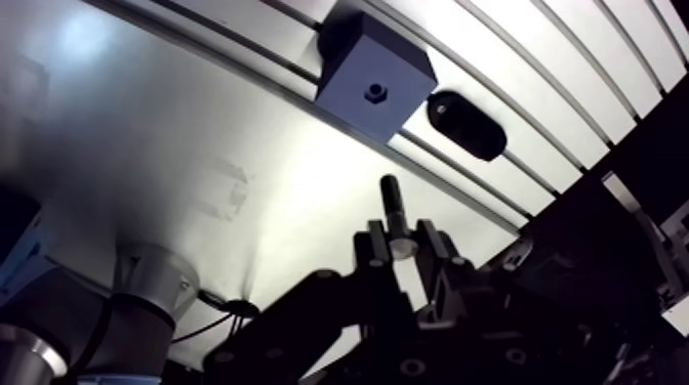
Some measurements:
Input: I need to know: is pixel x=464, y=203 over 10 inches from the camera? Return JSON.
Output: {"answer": true}
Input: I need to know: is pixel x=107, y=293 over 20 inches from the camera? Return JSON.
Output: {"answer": true}
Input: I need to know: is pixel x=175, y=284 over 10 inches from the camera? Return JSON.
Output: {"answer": true}
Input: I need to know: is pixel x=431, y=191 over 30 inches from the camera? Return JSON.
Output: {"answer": false}
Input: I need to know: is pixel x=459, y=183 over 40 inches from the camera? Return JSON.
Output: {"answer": false}
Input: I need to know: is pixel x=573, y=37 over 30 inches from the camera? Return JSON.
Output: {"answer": false}
